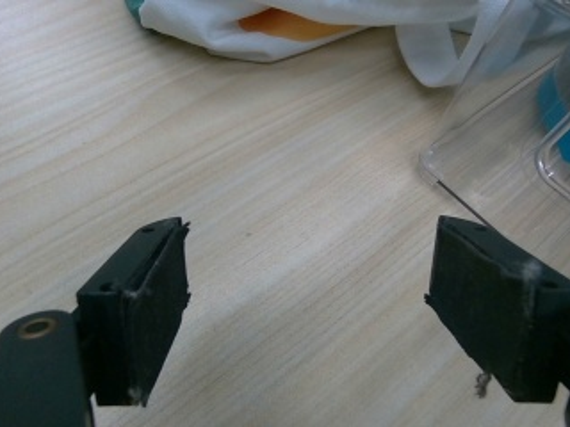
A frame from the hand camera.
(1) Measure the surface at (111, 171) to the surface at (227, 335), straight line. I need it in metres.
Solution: Roughly 0.080 metres
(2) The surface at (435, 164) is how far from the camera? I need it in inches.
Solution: Roughly 6.6 inches
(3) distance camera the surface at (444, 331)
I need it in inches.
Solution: Roughly 5.1 inches
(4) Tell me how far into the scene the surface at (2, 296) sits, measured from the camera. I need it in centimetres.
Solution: Roughly 12.2 centimetres
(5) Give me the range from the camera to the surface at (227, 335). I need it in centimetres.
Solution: Roughly 12.2 centimetres
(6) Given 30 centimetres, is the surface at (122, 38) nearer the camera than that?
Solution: Yes
